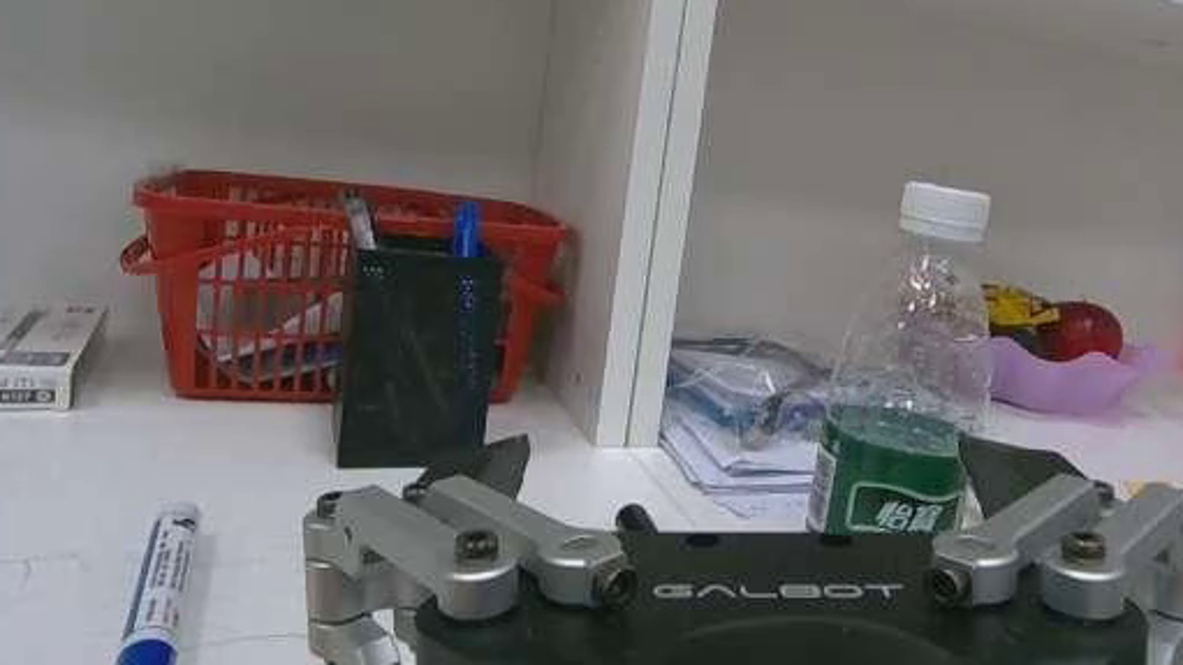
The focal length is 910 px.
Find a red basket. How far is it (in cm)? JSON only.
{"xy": [246, 251], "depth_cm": 48.2}
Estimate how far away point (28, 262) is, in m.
0.601
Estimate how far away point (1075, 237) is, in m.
0.952
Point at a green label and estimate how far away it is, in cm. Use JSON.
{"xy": [876, 483], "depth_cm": 33.2}
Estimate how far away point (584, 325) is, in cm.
56.0
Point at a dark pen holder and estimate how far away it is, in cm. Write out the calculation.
Pixel: (427, 307)
Edge pixels: (404, 466), (433, 247)
Size in pixels = √((433 - 404)² + (466 - 247)²) = 221 px
True size ≈ 11.1 cm
Depth = focal length × true size / size in pixels = 910 × 11.1 / 221 = 45.7 cm
